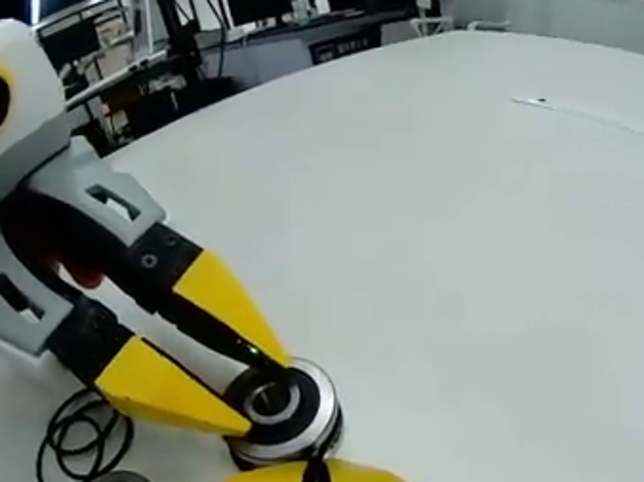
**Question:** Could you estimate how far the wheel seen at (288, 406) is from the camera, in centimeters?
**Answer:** 11.9 centimeters

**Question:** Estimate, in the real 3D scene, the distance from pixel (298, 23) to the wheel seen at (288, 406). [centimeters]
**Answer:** 247.9 centimeters

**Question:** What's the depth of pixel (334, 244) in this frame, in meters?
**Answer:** 0.223 meters

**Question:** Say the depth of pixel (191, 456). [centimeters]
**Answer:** 12.9 centimeters

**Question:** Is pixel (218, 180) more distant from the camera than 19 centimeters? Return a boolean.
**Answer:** True

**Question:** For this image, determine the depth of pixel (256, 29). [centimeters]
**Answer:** 244.8 centimeters

